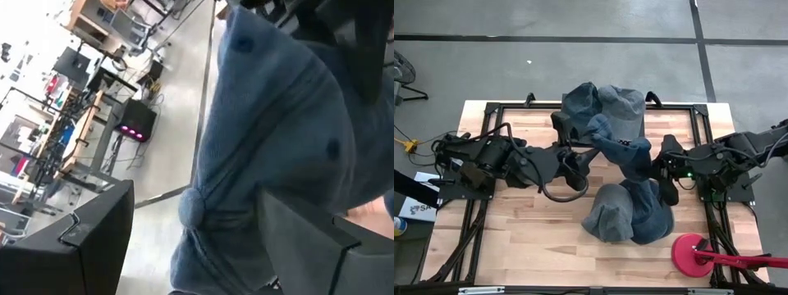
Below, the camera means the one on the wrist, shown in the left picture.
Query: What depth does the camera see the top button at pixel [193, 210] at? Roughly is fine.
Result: 5 inches.
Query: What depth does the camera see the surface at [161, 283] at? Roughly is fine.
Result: 85 inches.
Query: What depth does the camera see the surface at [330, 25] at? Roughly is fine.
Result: 8 inches.
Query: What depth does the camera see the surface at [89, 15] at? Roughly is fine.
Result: 160 inches.
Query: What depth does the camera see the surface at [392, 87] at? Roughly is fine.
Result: 8 inches.
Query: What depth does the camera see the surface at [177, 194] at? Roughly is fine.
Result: 101 inches.
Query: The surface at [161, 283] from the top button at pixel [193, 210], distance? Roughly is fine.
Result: 92 inches.
